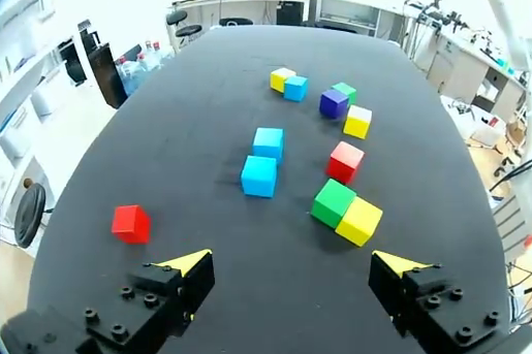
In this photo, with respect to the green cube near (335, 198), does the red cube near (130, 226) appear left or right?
left
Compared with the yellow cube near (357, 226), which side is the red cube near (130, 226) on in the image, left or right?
left
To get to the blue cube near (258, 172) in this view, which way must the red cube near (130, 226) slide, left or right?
right
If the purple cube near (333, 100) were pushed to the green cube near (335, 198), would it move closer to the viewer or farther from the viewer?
closer
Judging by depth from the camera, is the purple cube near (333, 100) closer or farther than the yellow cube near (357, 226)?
farther
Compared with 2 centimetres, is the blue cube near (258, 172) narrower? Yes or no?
no
